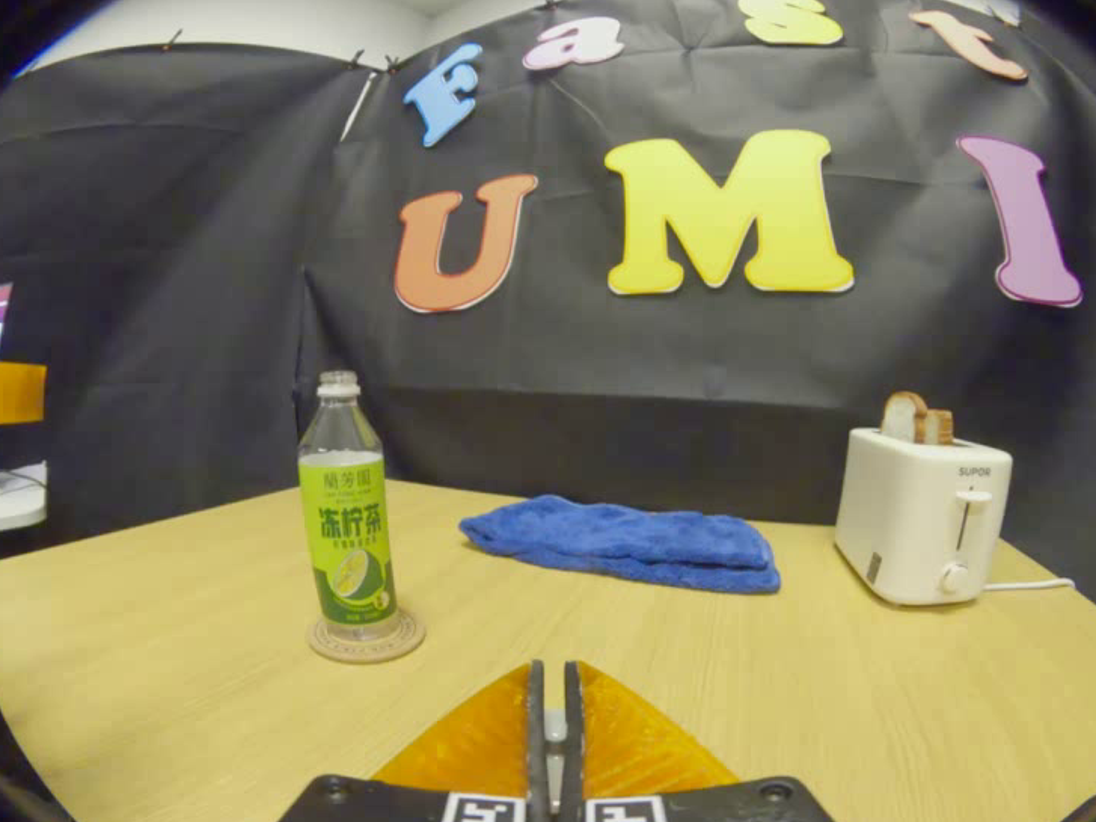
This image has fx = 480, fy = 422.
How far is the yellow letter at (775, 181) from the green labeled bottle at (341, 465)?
70.3 cm
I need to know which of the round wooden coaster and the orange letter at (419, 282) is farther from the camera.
the orange letter
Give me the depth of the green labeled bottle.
29.2 cm
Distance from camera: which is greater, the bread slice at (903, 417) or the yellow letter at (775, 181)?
the yellow letter
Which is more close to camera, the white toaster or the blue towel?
the white toaster
